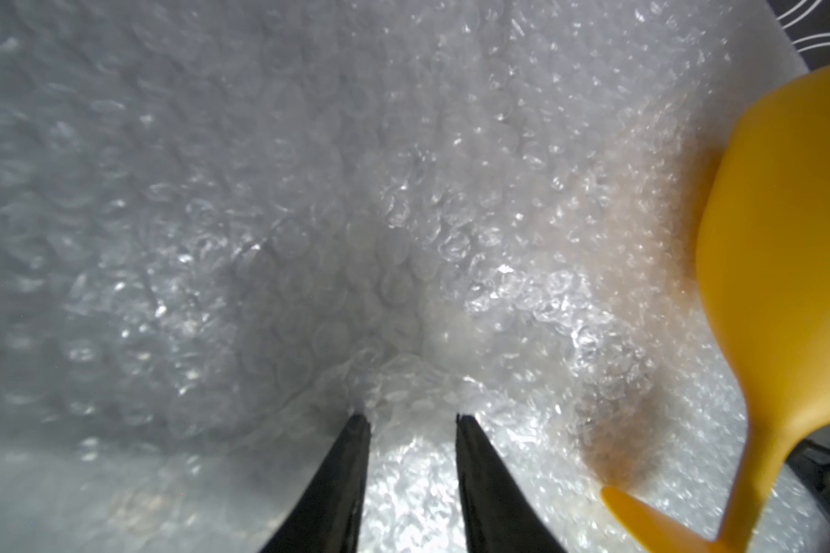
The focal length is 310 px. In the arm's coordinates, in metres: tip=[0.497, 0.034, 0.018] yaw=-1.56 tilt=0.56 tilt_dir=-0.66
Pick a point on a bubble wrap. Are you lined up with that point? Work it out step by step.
Bubble wrap: at (316, 210)
Spot straight below the gripper: (411, 435)
Offset right in the picture ≈ -0.027 m
Offset up in the picture ≈ 0.065 m
Picture right, in the arm's axes = (cos(yaw), sin(yaw)) = (cos(-1.56), sin(-1.56)) = (0.011, -1.000)
Picture up, in the arm's axes = (-sin(yaw), cos(yaw)) = (1.000, 0.011)
Move = offset right × picture right + offset up × picture up = -0.027 × (0.011, -1.000) + 0.065 × (1.000, 0.011) = (0.065, 0.028) m
New position = tip + move = (0.497, 0.034) + (0.065, 0.028) = (0.562, 0.062) m
Length of the move = √(0.065² + 0.028²) = 0.071 m
Lined up (within 0.02 m)? 0.071 ≥ 0.02, so no
